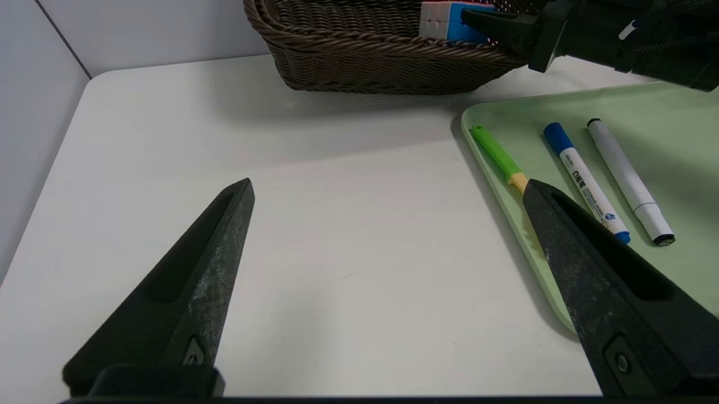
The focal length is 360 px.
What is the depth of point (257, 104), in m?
0.425
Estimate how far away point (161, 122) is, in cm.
41.2
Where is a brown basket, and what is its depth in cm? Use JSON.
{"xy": [348, 48], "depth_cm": 30.7}
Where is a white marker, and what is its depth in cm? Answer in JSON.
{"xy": [642, 203], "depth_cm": 31.6}
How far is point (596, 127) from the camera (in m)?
0.375
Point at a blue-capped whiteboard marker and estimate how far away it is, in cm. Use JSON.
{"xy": [560, 143], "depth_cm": 36.4}
